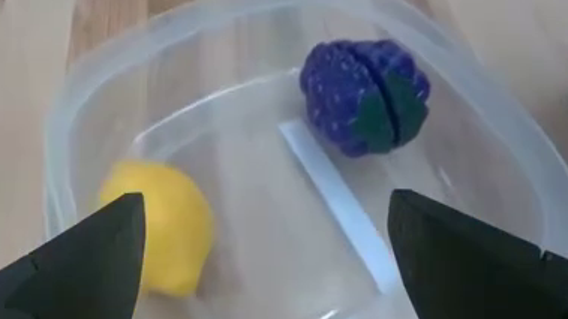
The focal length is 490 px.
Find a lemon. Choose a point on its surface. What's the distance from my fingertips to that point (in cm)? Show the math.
Where the fingertips would meet: at (270, 208), depth: about 10.9 cm
Lemon: at (179, 243), depth: about 16.2 cm
Ahead = object depth - fingertip depth = 16.2 - 10.9 = 5.3 cm
Right of the fingertips: about -2.5 cm
Down from the fingertips: about 2.1 cm
Total distance = sqrt(ahead^2 + right^2 + down^2) = sqrt(5.3^2 + (-2.5)^2 + 2.1^2) = 6.2 cm
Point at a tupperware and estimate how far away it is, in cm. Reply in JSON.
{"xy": [182, 98], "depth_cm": 24.0}
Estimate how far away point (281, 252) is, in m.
0.200
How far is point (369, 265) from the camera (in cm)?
19.5
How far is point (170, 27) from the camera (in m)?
0.221
